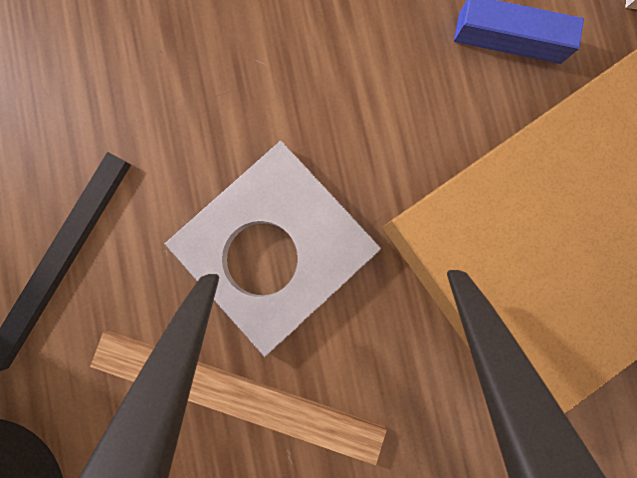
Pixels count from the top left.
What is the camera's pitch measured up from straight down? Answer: 4 deg
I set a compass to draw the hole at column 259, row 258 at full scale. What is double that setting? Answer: 39 mm
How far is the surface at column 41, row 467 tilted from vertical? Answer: 4 deg
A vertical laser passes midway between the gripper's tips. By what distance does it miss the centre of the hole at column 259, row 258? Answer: 36 mm
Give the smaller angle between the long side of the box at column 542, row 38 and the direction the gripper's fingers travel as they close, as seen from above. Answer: 13 deg
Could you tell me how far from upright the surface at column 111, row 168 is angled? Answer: 90 deg
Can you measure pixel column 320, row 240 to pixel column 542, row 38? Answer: 157 mm
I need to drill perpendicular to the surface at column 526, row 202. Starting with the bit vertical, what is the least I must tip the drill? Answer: 0 deg
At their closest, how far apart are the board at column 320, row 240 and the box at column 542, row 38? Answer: 112 mm
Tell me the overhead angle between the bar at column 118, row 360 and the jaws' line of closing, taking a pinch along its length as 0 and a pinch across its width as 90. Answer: 19 deg
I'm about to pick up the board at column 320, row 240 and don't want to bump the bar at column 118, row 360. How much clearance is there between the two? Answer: 16 mm
